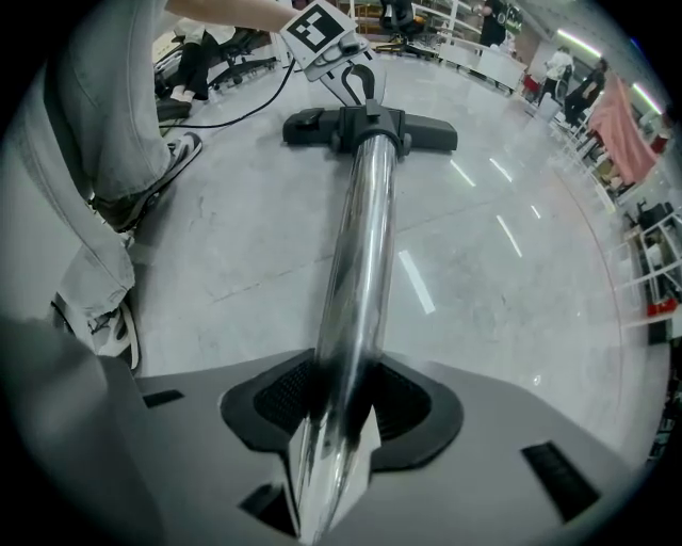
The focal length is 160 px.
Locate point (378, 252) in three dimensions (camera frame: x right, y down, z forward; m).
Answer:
(0.023, -0.012, 0.105)

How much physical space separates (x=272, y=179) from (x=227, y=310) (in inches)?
6.47

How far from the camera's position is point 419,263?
0.446 ft

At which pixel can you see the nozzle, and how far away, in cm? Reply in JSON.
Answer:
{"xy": [368, 131], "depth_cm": 13.3}

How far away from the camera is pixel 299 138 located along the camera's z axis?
19.2 cm

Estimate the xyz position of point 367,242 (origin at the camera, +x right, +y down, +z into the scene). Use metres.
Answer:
(0.015, -0.019, 0.106)

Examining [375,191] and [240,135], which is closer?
[375,191]

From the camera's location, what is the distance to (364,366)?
0.090 meters

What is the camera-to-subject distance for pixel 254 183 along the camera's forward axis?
0.181m

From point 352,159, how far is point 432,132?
12.0 centimetres

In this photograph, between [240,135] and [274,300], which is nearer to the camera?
[274,300]

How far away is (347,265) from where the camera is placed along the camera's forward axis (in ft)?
0.343

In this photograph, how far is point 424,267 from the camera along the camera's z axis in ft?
0.442

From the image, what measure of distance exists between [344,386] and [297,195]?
18.3 centimetres

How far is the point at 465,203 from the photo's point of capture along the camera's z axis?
15.5cm

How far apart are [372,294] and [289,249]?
0.091 m

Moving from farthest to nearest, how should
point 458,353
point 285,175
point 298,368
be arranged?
point 285,175 > point 458,353 > point 298,368

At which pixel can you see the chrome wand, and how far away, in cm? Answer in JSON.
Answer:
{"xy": [362, 246], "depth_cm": 10.5}

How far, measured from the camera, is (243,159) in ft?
0.674
